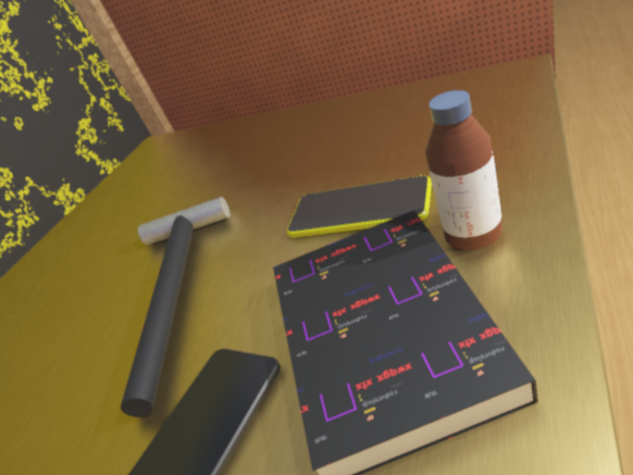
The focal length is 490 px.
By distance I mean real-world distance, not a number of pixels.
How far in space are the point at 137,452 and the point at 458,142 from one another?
1.118 feet

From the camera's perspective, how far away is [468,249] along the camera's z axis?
42.4 cm

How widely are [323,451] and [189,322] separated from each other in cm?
23.0

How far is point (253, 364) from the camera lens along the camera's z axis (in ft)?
1.293

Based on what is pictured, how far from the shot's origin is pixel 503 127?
1.855ft

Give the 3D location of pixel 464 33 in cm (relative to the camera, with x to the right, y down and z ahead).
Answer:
(24.1, -32.9, 78.6)

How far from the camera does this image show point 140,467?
1.159ft

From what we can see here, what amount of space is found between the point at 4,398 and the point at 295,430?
0.321 meters

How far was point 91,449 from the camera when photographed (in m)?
0.395

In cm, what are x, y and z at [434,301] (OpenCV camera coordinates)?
(8.8, 4.8, 35.8)

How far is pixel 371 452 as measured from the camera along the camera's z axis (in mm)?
292

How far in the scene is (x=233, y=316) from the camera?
464 millimetres

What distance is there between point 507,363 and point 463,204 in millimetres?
144

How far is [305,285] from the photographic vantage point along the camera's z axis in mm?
424
